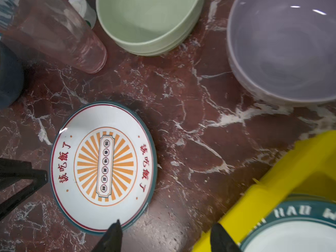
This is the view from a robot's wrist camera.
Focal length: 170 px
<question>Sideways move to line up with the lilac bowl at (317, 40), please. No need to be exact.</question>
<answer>About 20 centimeters right.</answer>
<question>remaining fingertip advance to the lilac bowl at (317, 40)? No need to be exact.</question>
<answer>Looks like 19 centimeters.</answer>
